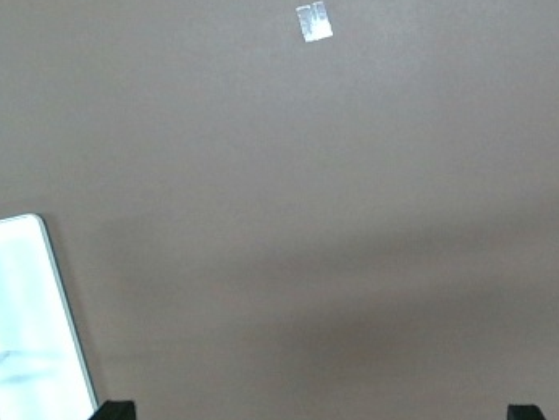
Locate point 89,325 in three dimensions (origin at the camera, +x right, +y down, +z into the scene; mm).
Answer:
(-171, 105, 604)

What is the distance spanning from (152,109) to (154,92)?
14 millimetres

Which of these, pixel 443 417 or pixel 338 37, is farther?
pixel 443 417

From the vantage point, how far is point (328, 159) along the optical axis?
1.789 ft

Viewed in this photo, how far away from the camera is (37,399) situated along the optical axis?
617 mm

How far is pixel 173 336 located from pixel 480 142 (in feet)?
1.071

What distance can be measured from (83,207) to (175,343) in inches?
5.81

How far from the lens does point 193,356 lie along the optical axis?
594 mm

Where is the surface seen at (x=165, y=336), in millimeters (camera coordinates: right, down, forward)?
(-101, 115, 595)

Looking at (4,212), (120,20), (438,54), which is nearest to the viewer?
(438,54)

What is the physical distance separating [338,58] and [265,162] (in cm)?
11.0

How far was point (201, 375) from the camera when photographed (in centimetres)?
59.6

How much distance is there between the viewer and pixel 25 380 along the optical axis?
2.021 feet

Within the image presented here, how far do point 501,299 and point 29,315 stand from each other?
426mm

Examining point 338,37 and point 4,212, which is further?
point 4,212

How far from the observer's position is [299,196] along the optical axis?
1.820 feet

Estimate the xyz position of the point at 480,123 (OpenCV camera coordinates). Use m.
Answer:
(0.173, -0.074, 0.521)

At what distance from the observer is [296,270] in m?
0.566

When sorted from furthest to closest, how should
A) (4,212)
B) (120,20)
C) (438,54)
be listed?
(4,212)
(120,20)
(438,54)

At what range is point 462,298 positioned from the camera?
0.548 meters

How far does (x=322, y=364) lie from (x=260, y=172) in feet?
0.603

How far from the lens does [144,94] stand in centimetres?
56.0
